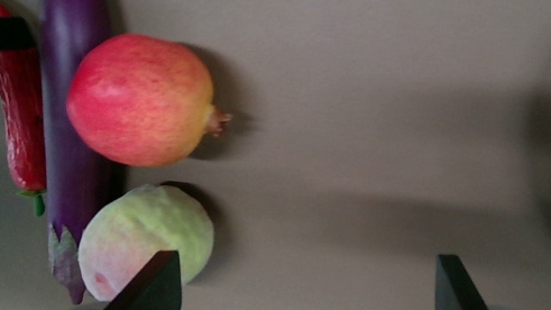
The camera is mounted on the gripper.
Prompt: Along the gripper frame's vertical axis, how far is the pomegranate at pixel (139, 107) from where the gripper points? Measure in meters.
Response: up 0.051 m

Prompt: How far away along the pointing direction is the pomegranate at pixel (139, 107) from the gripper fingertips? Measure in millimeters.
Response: ~65 mm

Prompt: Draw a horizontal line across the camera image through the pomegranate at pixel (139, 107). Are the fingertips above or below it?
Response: below

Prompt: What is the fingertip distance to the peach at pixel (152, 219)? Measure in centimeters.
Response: ~13.7 cm

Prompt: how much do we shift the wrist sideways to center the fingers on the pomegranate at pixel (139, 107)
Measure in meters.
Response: left 0.091 m

